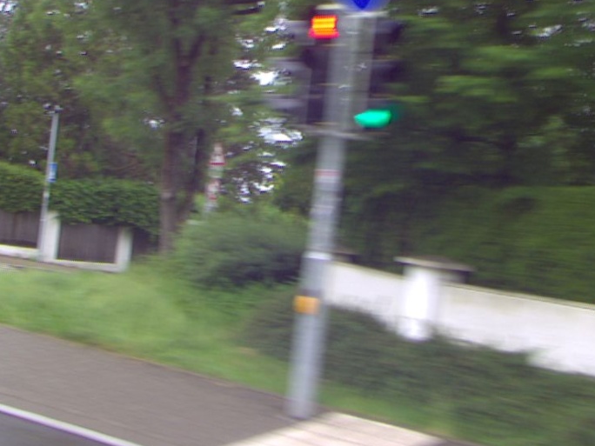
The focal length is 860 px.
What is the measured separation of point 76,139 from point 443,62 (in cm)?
2516

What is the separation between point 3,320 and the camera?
9924 millimetres

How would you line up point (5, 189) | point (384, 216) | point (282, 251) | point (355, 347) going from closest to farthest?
point (355, 347) < point (384, 216) < point (282, 251) < point (5, 189)

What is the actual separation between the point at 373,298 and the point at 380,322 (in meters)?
0.45

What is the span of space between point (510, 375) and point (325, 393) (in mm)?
1715

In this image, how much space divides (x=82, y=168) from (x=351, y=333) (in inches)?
864

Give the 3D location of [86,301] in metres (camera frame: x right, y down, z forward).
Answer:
(-2.99, 1.06, 11.99)

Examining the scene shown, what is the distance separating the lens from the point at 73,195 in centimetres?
2905

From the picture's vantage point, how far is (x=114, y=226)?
1190 inches

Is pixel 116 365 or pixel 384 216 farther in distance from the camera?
pixel 384 216

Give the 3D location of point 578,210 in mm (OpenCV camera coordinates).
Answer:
(2657, -108, 8229)

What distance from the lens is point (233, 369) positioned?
338 inches

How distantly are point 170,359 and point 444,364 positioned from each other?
8.86 ft

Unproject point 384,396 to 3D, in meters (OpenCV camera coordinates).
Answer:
(0.82, 1.59, 8.12)

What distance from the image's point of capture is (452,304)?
8.64 m

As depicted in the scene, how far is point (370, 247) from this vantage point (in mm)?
10902

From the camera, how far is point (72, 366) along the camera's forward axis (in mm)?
7984

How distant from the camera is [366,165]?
9335 mm

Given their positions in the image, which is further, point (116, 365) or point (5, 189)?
point (5, 189)

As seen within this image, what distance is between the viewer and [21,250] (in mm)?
28620

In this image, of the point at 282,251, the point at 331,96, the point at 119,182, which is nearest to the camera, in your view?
the point at 331,96

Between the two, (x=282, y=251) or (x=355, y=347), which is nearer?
(x=355, y=347)

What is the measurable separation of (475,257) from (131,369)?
368cm
